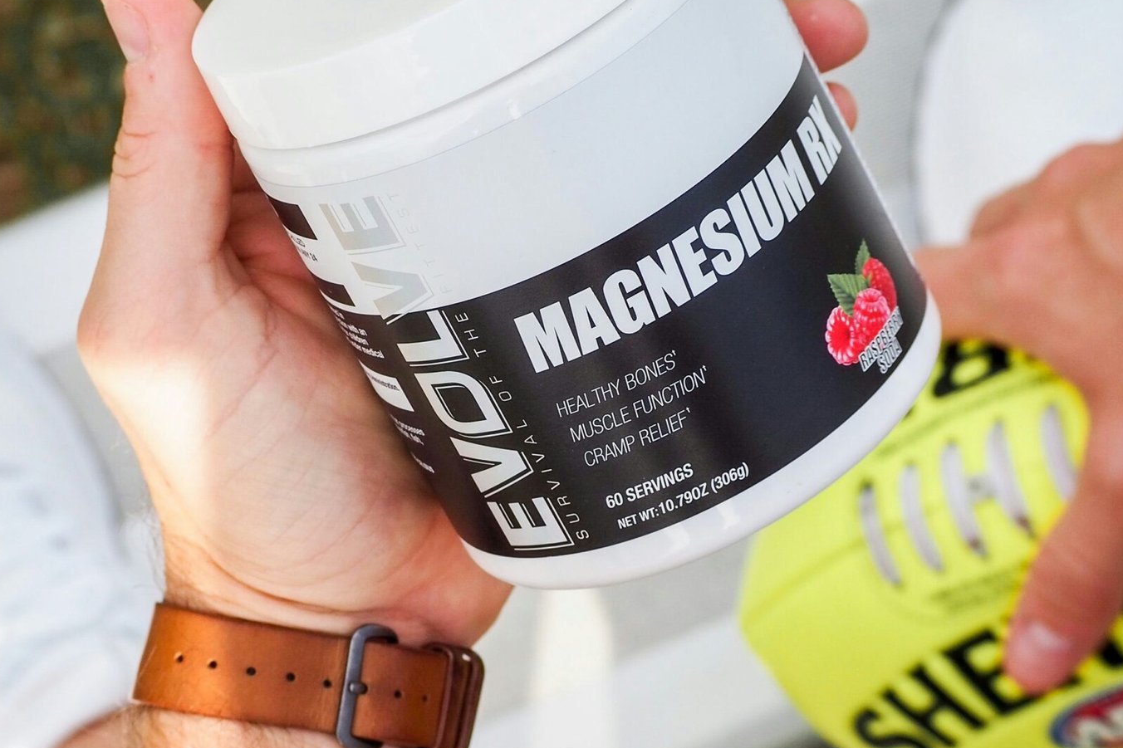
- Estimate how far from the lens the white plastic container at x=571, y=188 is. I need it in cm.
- Estimated at 32.2 cm.
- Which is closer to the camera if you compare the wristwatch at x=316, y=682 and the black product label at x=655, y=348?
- Should be the black product label.
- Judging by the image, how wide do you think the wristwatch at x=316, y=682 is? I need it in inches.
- Probably around 0.7 in.
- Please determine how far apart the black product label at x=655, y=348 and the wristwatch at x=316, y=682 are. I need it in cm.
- Approximately 12.4 cm.
